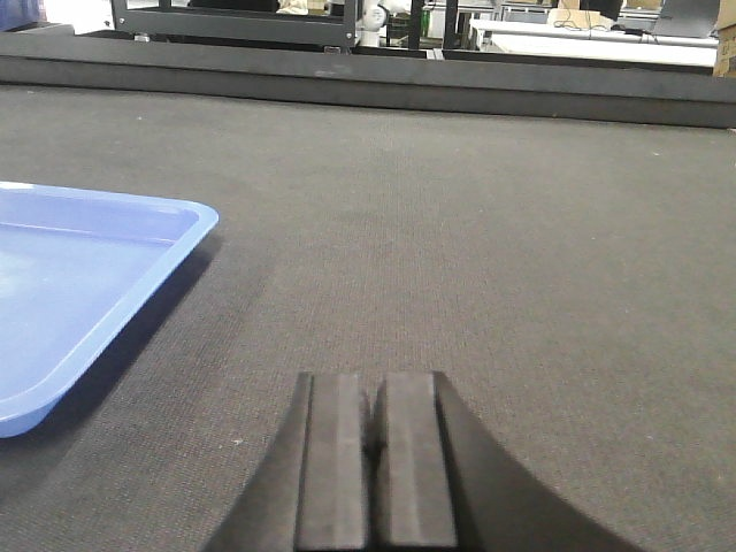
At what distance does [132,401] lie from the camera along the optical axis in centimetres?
29.6

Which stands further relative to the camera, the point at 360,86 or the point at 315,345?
the point at 360,86

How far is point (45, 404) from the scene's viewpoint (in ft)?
0.83

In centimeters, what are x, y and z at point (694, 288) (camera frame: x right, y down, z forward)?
(25.4, 2.5, 44.0)

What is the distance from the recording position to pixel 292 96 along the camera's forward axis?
916 millimetres

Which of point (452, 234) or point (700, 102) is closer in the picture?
point (452, 234)

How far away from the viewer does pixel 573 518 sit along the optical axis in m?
0.07

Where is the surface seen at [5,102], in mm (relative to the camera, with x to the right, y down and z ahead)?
(-538, -228, 845)

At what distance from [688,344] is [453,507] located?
35.6 cm

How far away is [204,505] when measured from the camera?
244 mm

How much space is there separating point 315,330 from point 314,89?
0.63 m

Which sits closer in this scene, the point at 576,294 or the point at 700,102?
the point at 576,294

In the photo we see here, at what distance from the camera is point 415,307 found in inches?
15.73

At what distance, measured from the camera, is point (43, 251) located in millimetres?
428

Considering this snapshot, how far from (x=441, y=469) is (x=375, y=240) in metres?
0.41

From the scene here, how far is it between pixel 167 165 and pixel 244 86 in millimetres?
326

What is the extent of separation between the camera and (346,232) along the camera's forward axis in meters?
0.51

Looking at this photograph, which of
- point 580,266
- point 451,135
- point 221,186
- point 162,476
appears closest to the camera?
point 162,476

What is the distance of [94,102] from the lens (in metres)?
0.87

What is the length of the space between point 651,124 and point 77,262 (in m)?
0.84

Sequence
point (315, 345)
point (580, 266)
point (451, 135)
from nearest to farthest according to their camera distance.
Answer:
point (315, 345), point (580, 266), point (451, 135)

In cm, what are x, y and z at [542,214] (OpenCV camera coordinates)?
(17.5, -4.2, 56.5)

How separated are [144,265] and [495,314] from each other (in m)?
0.26
